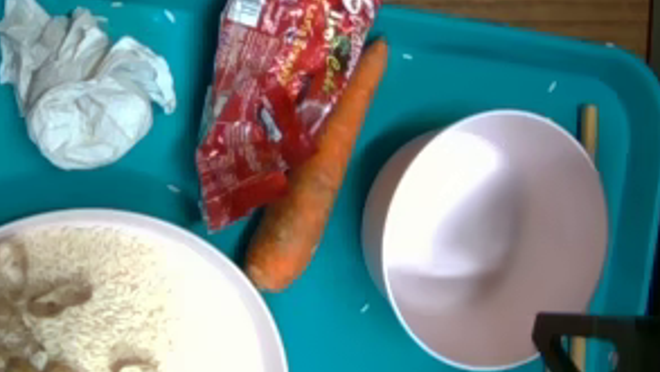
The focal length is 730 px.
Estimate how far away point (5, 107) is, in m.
0.32
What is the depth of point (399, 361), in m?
0.38
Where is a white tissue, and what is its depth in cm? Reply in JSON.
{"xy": [88, 84], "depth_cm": 29.7}
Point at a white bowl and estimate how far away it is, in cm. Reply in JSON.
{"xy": [483, 222], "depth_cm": 38.0}
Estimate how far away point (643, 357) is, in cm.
26.7
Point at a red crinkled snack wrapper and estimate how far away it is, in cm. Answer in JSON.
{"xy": [302, 5], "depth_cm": 31.7}
